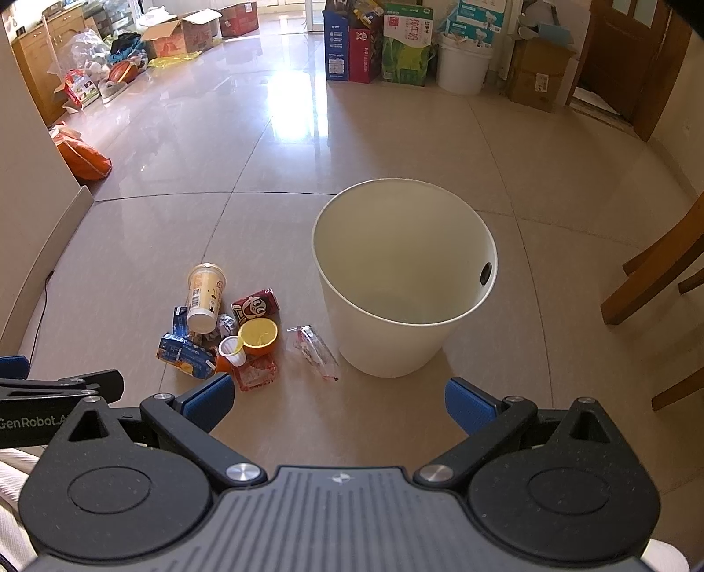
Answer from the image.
The spot at (572,221): how much farther than the spot at (316,249)? Report lengths in millimeters. Tell me briefly. I'd say 399 mm.
Which sits further from the lens, the spot at (81,303) or the spot at (567,124)? Tell me briefly. The spot at (567,124) lies farther out.
Estimate the camera's range to the spot at (298,262). Report lengths in millimeters. Tell me briefly. It's roughly 694 mm from the lens.
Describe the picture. A robot gripper with blue finger pads is above a shiny tiled floor, facing a large empty white bin and a small pile of wrappers, cups and packaging, with boxes and bags in the background.
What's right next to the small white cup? A yellow cup
How much more remote from the camera is the white bucket at pixel (462,66) than the spot at (452,357)? Report lengths in millimeters. Tell me briefly. Estimated 466 mm.
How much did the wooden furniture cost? The photo can't show what the wooden furniture cost.
